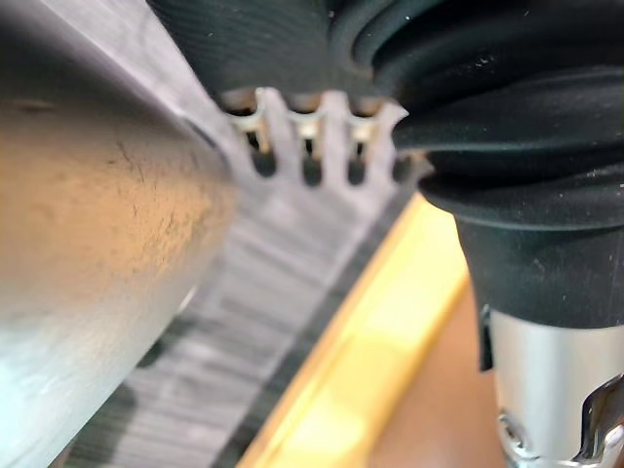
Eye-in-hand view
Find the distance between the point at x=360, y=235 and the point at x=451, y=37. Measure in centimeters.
They're about 59.4 centimeters apart.

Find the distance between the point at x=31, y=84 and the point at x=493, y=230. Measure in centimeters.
They're about 13.9 centimeters apart.

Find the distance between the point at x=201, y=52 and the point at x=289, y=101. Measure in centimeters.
They're about 3.8 centimeters apart.

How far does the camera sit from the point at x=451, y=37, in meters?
Around 0.051 meters.

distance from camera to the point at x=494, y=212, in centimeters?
The point at x=494, y=212 sits about 6.0 centimeters away.

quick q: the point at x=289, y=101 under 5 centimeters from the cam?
No.

